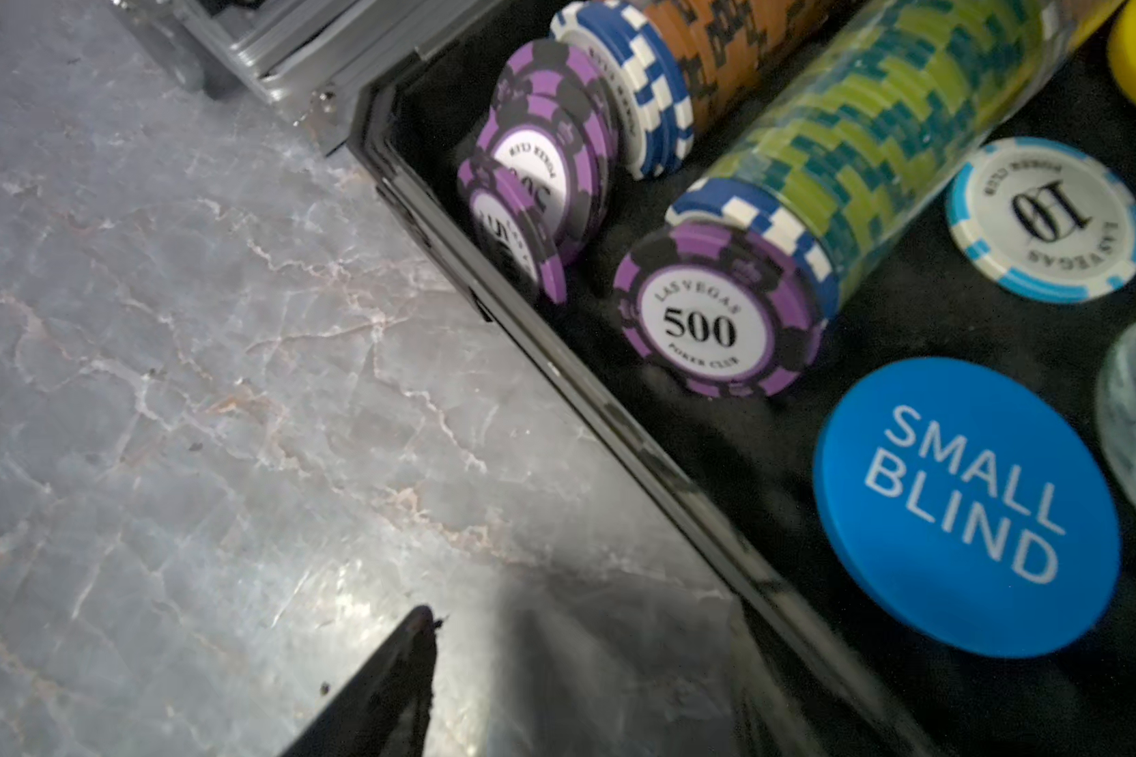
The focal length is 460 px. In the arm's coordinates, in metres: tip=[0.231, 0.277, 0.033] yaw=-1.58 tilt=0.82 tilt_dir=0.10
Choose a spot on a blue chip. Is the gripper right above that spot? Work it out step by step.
Blue chip: at (966, 506)
Going straight down, the gripper lands at: (590, 624)
Gap right in the image ~ 0.076 m
Gap up in the image ~ 0.024 m
Image right, in the arm's axes = (cos(yaw), sin(yaw)) = (cos(-1.58), sin(-1.58)) = (-0.009, -1.000)
Image up, in the arm's axes = (-sin(yaw), cos(yaw)) = (1.000, -0.009)
Move = gap right * image right + gap up * image up = 0.076 * (-0.009, -1.000) + 0.024 * (1.000, -0.009) = (0.023, -0.076) m
Target = tip + move = (0.231, 0.277) + (0.023, -0.076) = (0.254, 0.201) m
Length of the move = sqrt(0.023**2 + (-0.076)**2) = 0.079 m
Lined up (within 0.02 m)? 0.079 >= 0.02, so no
